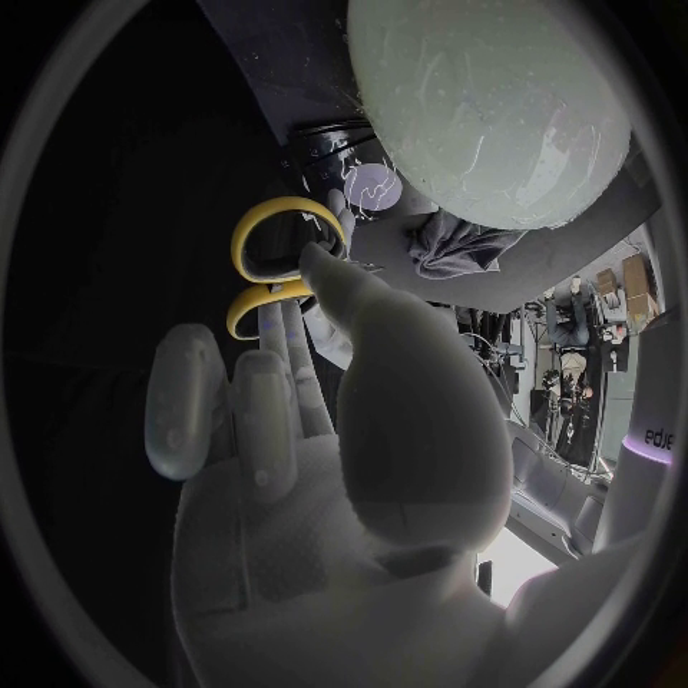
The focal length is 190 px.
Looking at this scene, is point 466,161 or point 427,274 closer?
point 466,161

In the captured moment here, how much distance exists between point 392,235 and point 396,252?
0.180 feet

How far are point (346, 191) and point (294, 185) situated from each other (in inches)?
3.18

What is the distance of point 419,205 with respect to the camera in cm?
25.6

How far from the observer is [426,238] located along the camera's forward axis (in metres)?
0.31

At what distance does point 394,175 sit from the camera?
8.57 inches

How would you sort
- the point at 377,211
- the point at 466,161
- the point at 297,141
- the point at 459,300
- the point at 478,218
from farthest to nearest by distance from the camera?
1. the point at 459,300
2. the point at 377,211
3. the point at 297,141
4. the point at 478,218
5. the point at 466,161

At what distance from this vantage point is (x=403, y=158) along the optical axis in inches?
3.05

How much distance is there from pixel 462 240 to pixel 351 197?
0.689 ft

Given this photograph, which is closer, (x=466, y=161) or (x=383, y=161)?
(x=466, y=161)

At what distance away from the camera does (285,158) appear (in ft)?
0.70

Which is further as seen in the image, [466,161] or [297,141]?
[297,141]

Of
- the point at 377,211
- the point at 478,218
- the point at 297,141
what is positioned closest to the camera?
the point at 478,218

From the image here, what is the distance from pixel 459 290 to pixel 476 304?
0.11 metres

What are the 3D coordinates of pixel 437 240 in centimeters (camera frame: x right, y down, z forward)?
(18.2, -15.1, 30.8)

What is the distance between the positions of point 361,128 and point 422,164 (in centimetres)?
15.8

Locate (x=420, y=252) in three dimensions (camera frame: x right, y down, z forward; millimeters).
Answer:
(158, -138, 336)

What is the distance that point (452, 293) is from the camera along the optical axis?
1.698ft

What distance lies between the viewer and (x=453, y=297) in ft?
1.76

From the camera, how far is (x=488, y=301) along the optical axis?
1.626 ft

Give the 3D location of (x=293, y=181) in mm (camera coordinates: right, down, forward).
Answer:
(-69, -197, 251)

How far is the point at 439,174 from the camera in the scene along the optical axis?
0.225 feet

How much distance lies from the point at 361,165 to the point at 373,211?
84 mm
